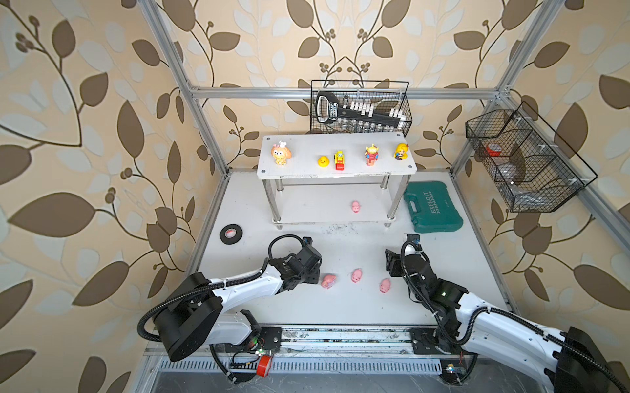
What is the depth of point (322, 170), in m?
0.745
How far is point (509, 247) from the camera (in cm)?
88.9
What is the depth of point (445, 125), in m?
1.058
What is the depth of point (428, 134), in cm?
109.4
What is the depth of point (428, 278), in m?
0.609
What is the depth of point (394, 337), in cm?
75.7
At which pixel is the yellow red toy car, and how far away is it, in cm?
(339, 156), 75.0 cm
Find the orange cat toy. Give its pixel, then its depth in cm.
(280, 154), 72.2 cm
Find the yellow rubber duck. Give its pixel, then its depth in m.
(323, 161), 0.739 m
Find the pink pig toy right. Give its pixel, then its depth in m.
(355, 207), 0.976 m
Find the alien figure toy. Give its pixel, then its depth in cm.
(371, 154), 71.7 cm
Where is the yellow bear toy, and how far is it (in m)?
(401, 153), 0.761 m
